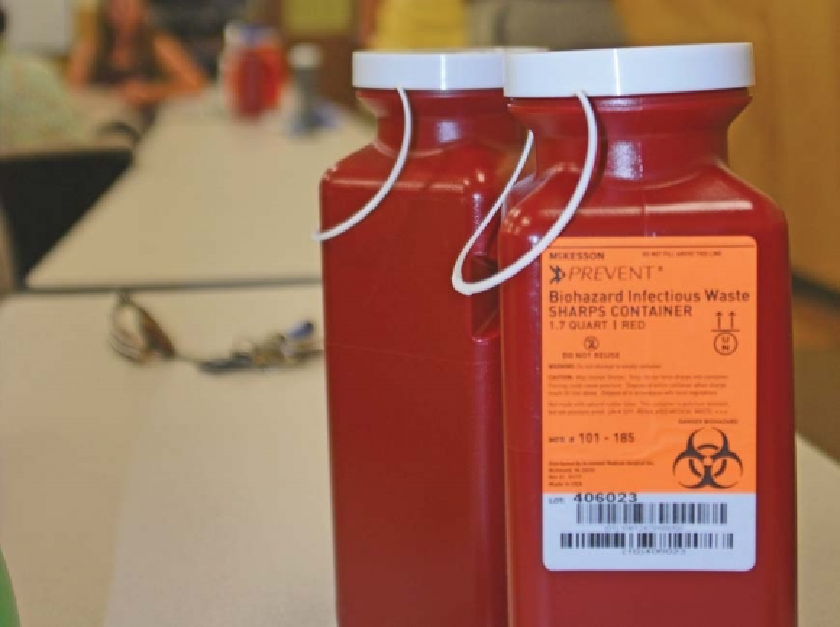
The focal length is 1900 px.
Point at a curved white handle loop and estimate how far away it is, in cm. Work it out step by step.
Pixel: (551, 232)
Edges: (468, 294), (597, 123)
Span in the image = √((597 − 468)² + (294 − 123)²) = 214 px
True span ≈ 7.8 cm
Distance = focal length × true span ÷ span in the image = 1900 × 7.8 ÷ 214 = 69.3 cm
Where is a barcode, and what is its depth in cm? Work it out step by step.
Pixel: (648, 540)
Edges: (561, 540), (733, 540)
Span in the image = 733 − 561 = 172 px
True span ≈ 6.4 cm
Distance = focal length × true span ÷ span in the image = 1900 × 6.4 ÷ 172 = 70.7 cm
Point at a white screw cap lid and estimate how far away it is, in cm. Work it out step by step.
Pixel: (629, 70)
Edges: (507, 76), (750, 64)
Span in the image = √((750 − 507)² + (76 − 64)²) = 243 px
True span ≈ 9.0 cm
Distance = focal length × true span ÷ span in the image = 1900 × 9.0 ÷ 243 = 70.4 cm
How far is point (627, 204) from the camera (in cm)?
70.3
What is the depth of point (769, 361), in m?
0.708
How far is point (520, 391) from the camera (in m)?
0.710
